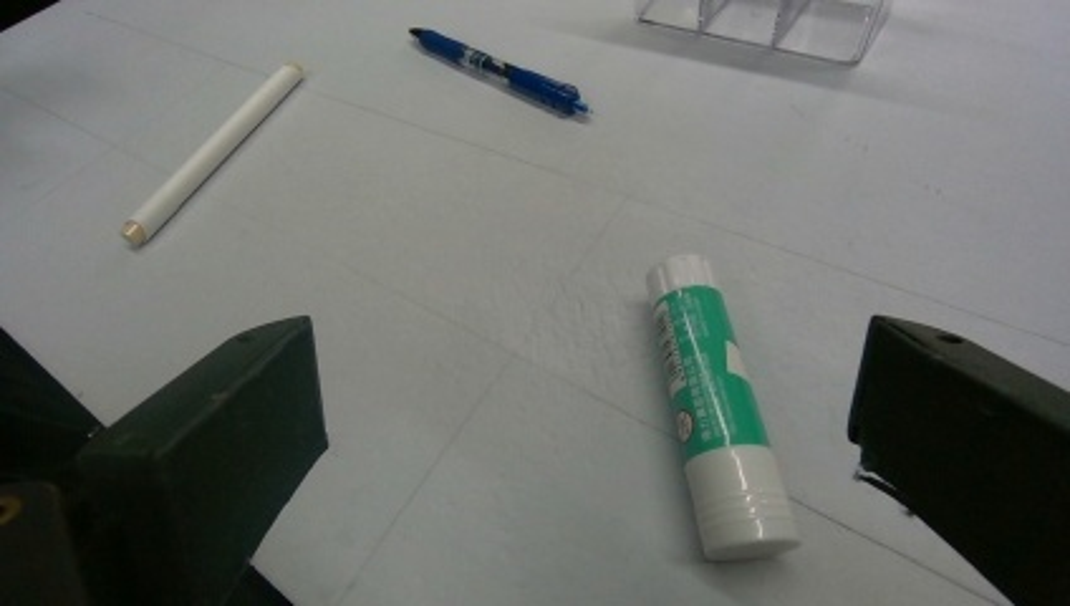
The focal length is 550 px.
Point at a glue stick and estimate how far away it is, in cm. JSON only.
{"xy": [745, 518], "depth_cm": 15.0}
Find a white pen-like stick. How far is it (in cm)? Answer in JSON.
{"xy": [167, 198], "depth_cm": 28.6}
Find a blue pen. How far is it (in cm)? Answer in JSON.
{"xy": [548, 92], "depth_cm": 28.9}
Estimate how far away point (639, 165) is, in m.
0.26
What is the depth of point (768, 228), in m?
0.23
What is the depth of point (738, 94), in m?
0.28
